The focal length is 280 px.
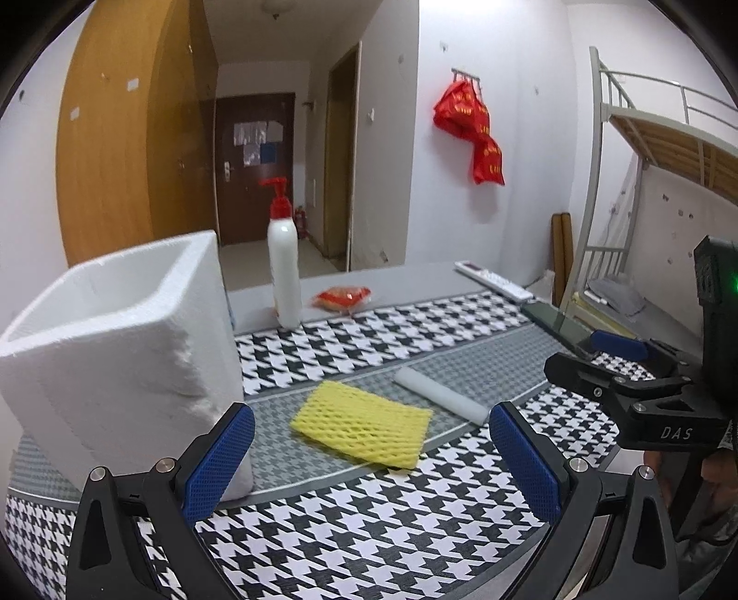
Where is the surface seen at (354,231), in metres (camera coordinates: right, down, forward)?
(-0.131, -0.687, 2.112)

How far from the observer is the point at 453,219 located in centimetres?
147.7

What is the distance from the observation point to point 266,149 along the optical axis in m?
2.982

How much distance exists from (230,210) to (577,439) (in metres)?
3.931

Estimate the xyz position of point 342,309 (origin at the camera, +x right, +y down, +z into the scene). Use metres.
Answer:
(-0.042, -0.017, 0.420)

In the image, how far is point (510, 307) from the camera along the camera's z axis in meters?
0.472

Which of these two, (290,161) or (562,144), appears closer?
(562,144)

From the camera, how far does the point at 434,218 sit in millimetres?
1433

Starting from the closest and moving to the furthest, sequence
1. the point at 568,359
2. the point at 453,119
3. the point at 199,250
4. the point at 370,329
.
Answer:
the point at 568,359
the point at 199,250
the point at 370,329
the point at 453,119

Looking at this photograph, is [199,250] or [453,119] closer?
[199,250]

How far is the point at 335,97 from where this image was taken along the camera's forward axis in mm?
2069

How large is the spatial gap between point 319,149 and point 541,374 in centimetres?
305.4

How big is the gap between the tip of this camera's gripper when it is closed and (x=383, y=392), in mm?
163

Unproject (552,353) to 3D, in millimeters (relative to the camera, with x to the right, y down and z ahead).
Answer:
(265, 47, 352)

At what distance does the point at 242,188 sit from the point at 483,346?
146.97 inches

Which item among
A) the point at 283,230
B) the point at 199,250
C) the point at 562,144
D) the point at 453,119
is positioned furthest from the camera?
the point at 562,144

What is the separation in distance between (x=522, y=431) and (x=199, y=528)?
8.82 inches

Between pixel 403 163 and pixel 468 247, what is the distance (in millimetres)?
645

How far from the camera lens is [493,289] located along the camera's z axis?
1.752 feet

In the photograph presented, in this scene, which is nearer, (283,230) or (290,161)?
(283,230)

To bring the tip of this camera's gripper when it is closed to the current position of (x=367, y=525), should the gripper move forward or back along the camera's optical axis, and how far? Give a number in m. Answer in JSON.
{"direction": "forward", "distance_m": 0.035}

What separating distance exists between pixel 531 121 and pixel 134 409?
2.194m

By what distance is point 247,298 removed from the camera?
0.462 m

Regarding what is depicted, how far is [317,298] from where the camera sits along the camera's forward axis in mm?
437

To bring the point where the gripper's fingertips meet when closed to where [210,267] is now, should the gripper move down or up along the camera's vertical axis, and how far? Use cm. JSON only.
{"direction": "up", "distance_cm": 7.6}

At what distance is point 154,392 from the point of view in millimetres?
106

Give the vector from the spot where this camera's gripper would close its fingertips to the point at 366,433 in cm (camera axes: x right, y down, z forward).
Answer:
(-0.3, 5.7, 8.9)
